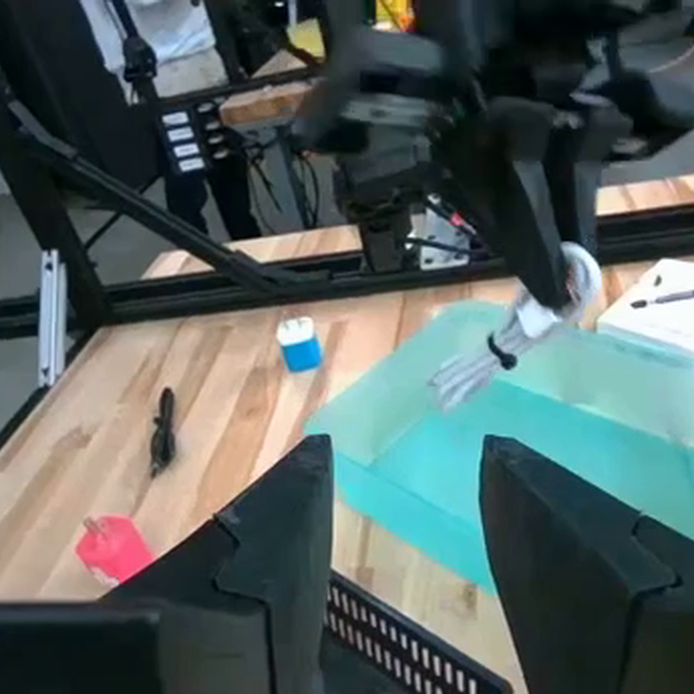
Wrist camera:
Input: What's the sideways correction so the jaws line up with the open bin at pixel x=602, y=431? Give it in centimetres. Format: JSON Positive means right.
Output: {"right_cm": 16.7}
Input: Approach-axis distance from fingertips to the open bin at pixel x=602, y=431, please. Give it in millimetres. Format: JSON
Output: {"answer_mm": 325}
